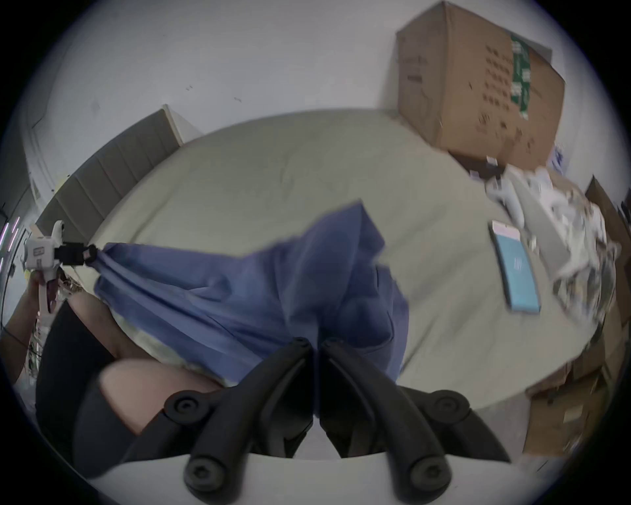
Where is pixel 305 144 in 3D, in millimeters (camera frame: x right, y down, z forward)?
(-26, -292, 451)

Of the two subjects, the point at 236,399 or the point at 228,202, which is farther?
the point at 228,202

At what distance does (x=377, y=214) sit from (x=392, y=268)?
0.094 meters

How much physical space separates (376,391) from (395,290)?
154 mm

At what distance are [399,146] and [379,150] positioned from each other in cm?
7.9

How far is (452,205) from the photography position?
26.8 cm

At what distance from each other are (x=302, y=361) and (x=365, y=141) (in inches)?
20.85

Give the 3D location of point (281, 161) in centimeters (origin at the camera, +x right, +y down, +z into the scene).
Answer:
(-7.8, -21.0, 39.6)

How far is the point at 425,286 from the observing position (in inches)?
7.48

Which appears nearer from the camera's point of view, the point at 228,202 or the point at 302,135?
the point at 228,202

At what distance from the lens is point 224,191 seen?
0.351 m

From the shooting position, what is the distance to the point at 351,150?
0.407 metres

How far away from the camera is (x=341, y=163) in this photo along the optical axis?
1.205 ft

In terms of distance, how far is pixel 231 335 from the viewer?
0.175m

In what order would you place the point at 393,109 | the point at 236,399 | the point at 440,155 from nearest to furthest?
the point at 236,399 → the point at 440,155 → the point at 393,109

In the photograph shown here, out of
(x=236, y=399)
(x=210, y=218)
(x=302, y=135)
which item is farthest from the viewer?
(x=302, y=135)

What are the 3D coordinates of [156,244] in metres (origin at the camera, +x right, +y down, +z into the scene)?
(-0.315, -0.017, 0.284)

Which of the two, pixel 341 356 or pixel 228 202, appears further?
pixel 228 202

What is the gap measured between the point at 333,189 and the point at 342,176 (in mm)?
48

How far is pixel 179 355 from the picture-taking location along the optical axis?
0.162 metres

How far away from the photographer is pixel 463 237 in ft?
0.737

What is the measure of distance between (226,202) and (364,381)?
0.358 metres

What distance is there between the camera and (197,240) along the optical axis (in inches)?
10.66
